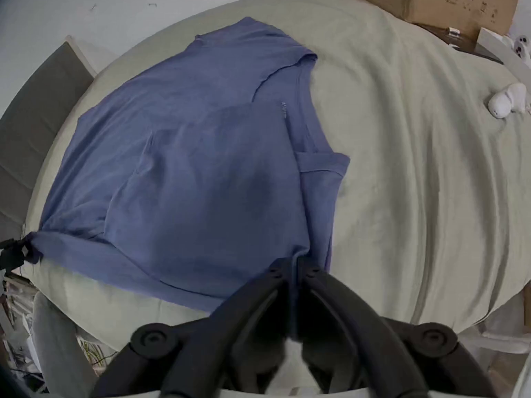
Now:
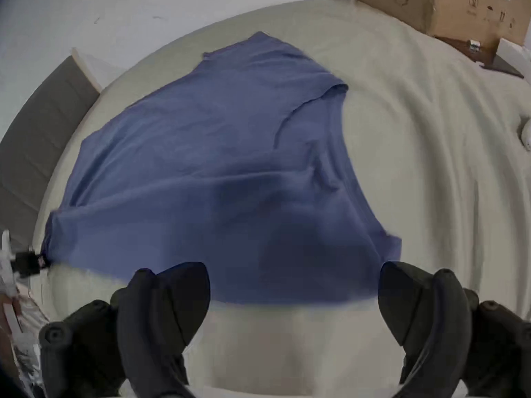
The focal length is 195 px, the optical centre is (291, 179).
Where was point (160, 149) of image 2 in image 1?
[153, 111]
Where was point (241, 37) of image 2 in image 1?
[231, 21]
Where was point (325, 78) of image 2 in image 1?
[299, 50]
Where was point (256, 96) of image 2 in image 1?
[239, 66]
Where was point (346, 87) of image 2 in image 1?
[315, 56]
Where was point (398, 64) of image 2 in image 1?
[369, 41]
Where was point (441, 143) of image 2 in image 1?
[398, 99]
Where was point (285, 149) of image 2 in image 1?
[259, 101]
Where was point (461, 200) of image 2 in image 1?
[413, 141]
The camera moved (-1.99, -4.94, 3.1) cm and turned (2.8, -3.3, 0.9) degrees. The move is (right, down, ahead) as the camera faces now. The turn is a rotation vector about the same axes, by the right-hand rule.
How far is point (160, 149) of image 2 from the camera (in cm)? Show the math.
Same point in image 1: (153, 111)
Lens distortion: too large to triangulate
Depth by eye ≈ 23.4 cm
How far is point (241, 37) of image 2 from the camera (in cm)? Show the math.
Same point in image 1: (231, 21)
Lens distortion: too large to triangulate
Depth by eye ≈ 41.8 cm
